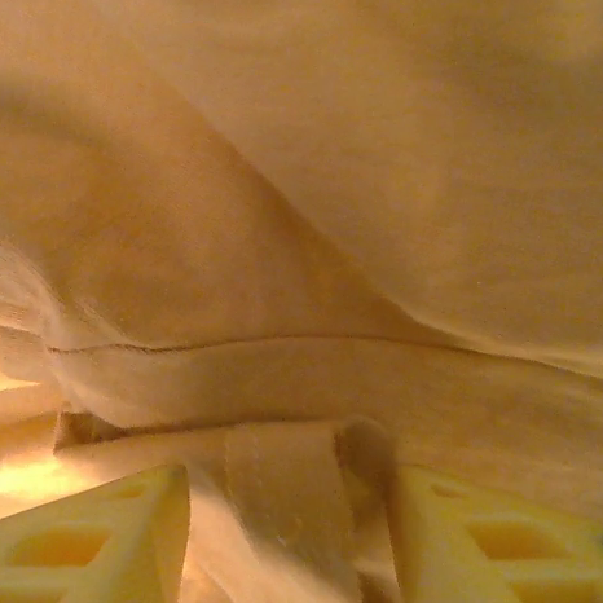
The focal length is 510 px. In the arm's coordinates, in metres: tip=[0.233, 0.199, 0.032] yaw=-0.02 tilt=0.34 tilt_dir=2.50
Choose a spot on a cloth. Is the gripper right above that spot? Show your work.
Cloth: at (180, 214)
Spot straight below the gripper: (289, 490)
Gap right in the image ≈ -0.023 m
Gap up in the image ≈ 0.050 m
Image right, in the arm's axes = (cos(yaw), sin(yaw)) = (cos(-0.02), sin(-0.02)) = (1.000, -0.020)
Image up, in the arm's axes = (-sin(yaw), cos(yaw)) = (0.020, 1.000)
Move = gap right × image right + gap up × image up = -0.023 × (1.000, -0.020) + 0.050 × (0.020, 1.000) = (-0.022, 0.050) m
New position = tip + move = (0.233, 0.199) + (-0.022, 0.050) = (0.211, 0.249) m
Length of the move = √((-0.022)² + 0.050²) = 0.055 m
Lined up (within 0.02 m)? 0.055 ≥ 0.02, so no
